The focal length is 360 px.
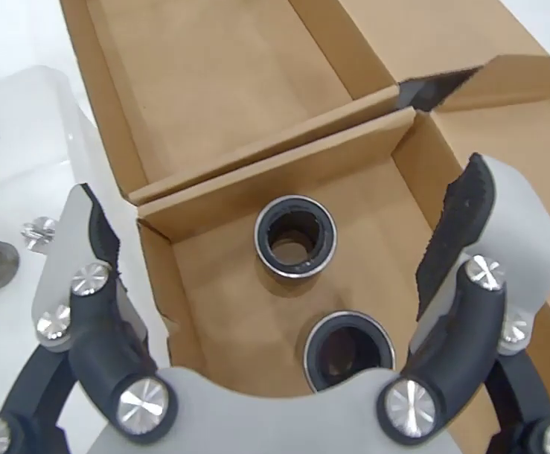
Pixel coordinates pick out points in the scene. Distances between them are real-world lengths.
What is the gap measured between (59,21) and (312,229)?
0.359 metres

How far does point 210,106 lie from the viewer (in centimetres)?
32.4

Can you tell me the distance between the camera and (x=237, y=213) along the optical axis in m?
0.289

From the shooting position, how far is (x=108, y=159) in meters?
0.247

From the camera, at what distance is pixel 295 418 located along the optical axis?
0.063 m

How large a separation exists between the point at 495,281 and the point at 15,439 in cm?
10.1

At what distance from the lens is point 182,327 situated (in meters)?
0.252

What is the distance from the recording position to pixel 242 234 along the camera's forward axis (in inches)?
11.74

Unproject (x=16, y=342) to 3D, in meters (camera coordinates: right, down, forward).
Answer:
(-0.194, 0.086, 0.288)

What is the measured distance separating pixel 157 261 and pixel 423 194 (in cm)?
21.0

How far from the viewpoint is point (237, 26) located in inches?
13.54

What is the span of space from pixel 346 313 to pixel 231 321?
10.4 centimetres

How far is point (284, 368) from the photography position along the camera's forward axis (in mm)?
275

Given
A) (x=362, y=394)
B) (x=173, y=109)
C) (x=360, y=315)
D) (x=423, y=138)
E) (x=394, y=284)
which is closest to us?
(x=362, y=394)

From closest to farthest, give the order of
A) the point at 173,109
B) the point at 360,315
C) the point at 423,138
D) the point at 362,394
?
the point at 362,394
the point at 360,315
the point at 423,138
the point at 173,109

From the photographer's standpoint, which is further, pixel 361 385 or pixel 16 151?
pixel 16 151

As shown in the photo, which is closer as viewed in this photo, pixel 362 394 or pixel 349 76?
pixel 362 394

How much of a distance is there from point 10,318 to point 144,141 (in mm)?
170

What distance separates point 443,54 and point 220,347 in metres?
0.302

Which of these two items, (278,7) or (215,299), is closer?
(215,299)

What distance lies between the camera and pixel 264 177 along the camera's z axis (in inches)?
9.92

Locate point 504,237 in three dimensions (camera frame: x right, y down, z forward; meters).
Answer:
(0.054, 0.003, 0.081)

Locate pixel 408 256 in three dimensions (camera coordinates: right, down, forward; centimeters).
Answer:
(10.7, 2.4, 28.9)
